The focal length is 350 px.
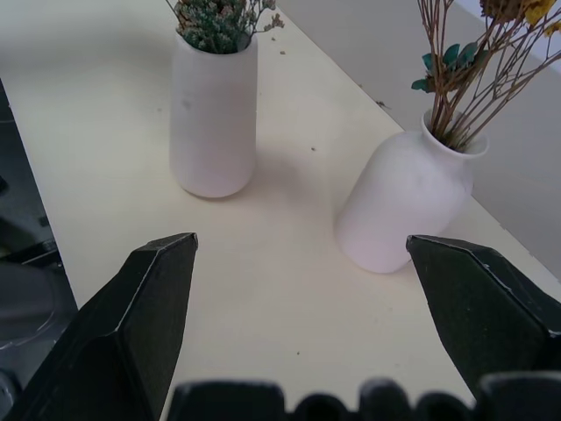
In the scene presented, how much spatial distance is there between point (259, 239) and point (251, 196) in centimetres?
4.8

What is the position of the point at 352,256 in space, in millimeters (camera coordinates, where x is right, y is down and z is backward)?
(69, 42, -312)

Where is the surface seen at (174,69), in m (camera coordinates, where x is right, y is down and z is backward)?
(-0.071, -0.098, -0.242)

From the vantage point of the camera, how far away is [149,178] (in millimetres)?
323

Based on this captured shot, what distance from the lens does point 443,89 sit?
0.214 m

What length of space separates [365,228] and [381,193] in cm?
3.8

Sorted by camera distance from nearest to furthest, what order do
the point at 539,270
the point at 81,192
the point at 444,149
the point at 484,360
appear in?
the point at 484,360
the point at 444,149
the point at 81,192
the point at 539,270

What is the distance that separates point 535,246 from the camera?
1.289 ft

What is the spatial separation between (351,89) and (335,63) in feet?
0.205

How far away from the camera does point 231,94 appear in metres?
0.242

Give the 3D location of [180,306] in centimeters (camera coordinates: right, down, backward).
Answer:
(-2.4, 2.4, -8.5)

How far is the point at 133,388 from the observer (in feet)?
0.201

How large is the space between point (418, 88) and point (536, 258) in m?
0.286

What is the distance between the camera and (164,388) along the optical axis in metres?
0.072

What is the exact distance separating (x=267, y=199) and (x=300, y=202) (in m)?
0.034

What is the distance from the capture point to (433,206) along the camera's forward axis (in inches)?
9.37

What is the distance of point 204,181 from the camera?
30.0 cm

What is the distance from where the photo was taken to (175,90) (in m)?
0.253

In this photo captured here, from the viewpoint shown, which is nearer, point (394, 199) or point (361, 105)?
point (394, 199)

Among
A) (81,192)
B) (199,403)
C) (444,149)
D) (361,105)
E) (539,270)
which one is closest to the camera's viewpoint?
(199,403)

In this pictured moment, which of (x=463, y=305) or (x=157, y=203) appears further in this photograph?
(x=157, y=203)

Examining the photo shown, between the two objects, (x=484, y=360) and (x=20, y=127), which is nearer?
(x=484, y=360)

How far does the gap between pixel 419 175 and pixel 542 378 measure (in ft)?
0.653
